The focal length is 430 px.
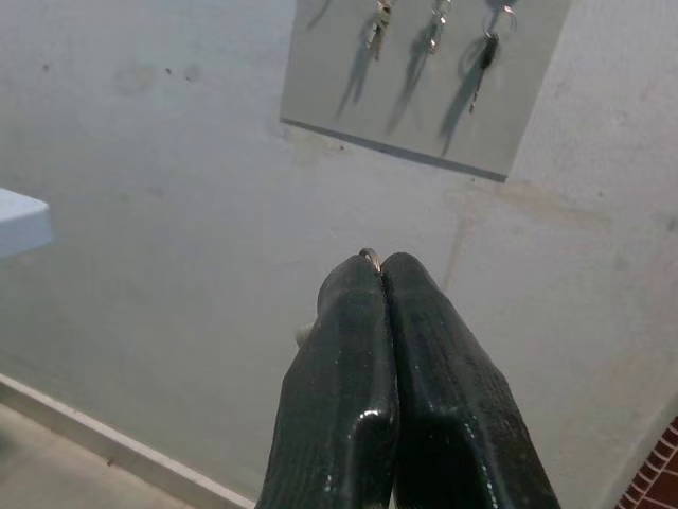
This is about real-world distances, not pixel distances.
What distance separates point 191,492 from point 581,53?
991 millimetres

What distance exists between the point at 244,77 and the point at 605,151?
0.441 m

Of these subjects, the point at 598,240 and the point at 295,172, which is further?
the point at 295,172

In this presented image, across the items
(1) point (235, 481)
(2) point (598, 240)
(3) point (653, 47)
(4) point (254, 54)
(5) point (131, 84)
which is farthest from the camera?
(1) point (235, 481)

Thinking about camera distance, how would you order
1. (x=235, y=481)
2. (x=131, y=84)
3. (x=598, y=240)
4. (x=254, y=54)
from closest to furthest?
(x=598, y=240), (x=254, y=54), (x=131, y=84), (x=235, y=481)

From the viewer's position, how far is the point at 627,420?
1.726 ft

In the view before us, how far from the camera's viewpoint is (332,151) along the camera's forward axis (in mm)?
552

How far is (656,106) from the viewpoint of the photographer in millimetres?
425

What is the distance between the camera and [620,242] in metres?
0.471

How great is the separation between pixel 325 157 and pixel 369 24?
0.535 ft

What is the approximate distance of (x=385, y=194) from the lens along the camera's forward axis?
546 millimetres

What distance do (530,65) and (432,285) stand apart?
0.455 m

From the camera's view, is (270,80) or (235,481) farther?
(235,481)

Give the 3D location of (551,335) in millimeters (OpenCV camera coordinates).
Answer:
(262, 107, 526)

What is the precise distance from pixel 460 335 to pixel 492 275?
493 mm

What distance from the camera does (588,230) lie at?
478mm

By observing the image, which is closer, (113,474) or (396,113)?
(396,113)

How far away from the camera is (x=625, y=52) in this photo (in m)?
0.420

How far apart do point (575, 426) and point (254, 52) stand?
2.093 ft

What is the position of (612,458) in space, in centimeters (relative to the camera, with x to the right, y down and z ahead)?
(35.2, 27.0, 54.7)

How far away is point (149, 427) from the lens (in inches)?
34.04

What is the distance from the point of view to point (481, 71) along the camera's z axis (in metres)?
0.462

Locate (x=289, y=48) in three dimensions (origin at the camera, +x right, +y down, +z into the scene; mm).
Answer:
(-63, -250, 529)
